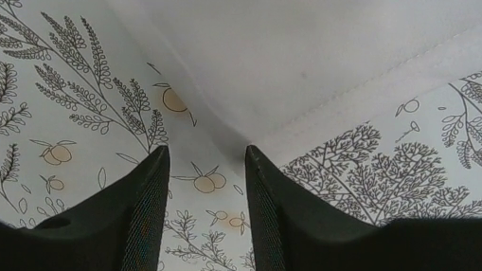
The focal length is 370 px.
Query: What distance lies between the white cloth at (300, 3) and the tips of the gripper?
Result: 6.7 centimetres.
